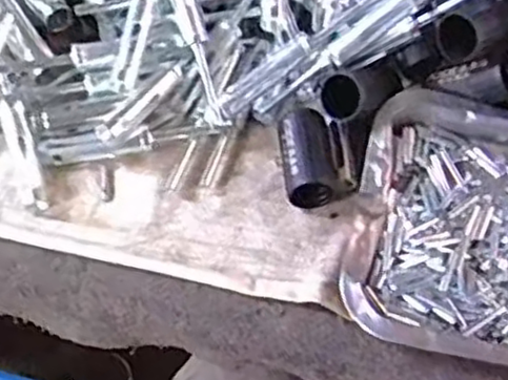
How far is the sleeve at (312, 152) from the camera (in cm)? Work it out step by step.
Edges: (300, 108), (315, 208)
Physical size ≈ 7.0 cm
Apparent size = √((315 - 300)² + (208 - 108)²) = 101 px
Focal length ≈ 730 px
Distance from the camera = focal length · physical size / apparent size = 730 · 7.0 / 101 = 50.6 cm
